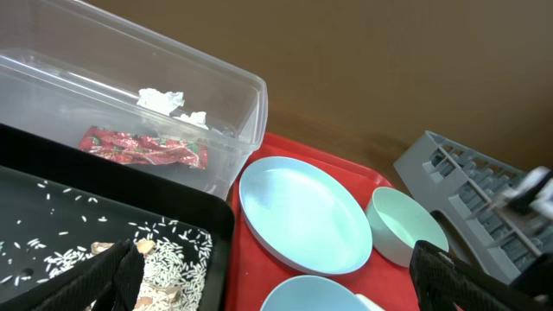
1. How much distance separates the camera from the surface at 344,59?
22.2 inches
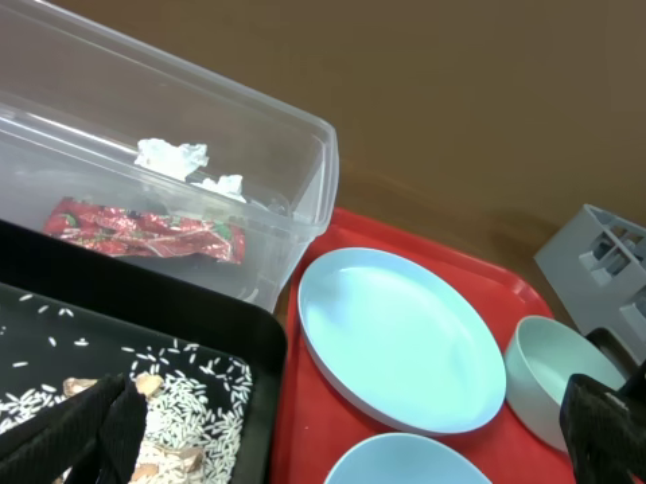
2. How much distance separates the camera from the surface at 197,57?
21.2 inches
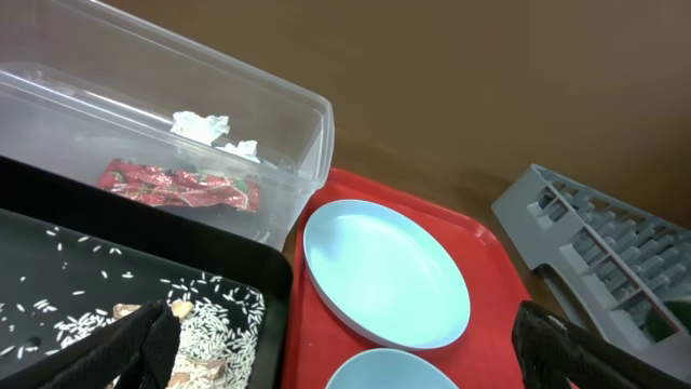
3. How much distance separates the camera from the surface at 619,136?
25.5 inches
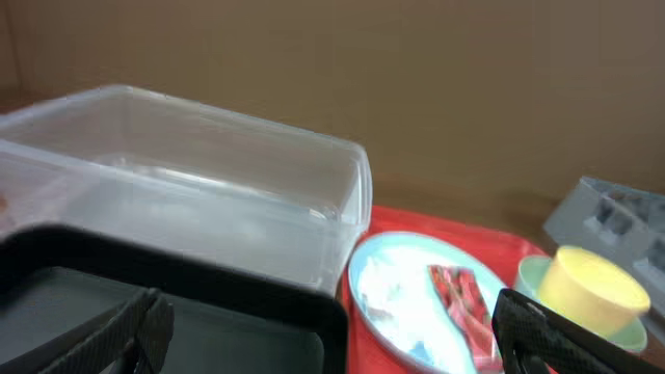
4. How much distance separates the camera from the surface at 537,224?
23.2 inches
